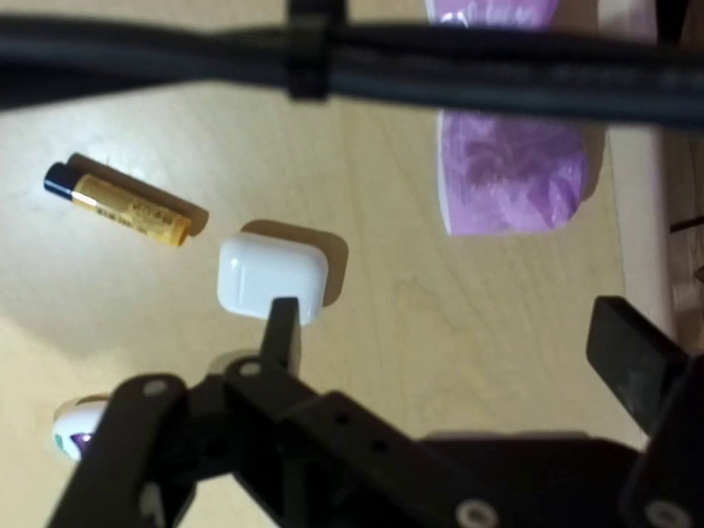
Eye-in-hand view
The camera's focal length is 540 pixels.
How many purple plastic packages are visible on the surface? One.
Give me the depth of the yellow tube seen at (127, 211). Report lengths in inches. 10.0
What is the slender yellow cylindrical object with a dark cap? A tube of lip balm.
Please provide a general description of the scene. Several small items rest on a light wooden surface, including a yellow tube with a dark cap, a glossy white case with rounded corners, and a purple plastic package. Another white rounded item is partly hidden at the lower left. Black gripper parts occupy the bottom of the view, and dark cables cross the top.
